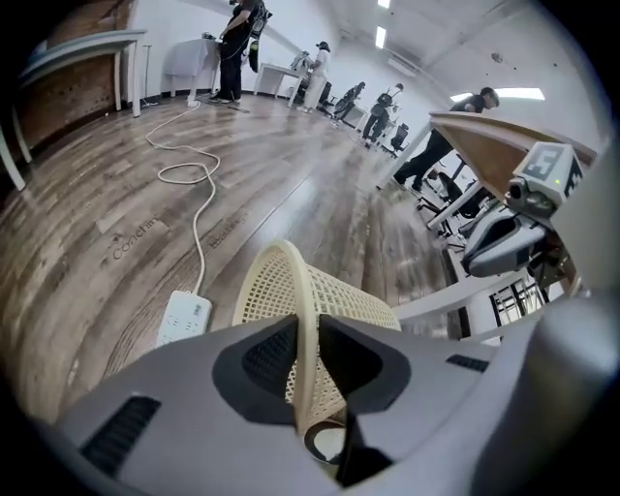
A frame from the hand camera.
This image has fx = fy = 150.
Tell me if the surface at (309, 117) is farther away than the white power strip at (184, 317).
yes
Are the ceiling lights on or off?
On
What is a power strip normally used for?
It supplies electricity to several devices from one wall outlet.
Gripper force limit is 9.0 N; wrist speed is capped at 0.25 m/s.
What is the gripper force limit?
9.0 N
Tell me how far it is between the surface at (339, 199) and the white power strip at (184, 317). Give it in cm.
roughly 79 centimeters
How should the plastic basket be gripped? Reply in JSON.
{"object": "plastic basket", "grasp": "pinch the rim", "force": "gentle", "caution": "avoid crushing the thin mesh sides"}
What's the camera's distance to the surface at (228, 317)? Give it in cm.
Roughly 28 centimeters.
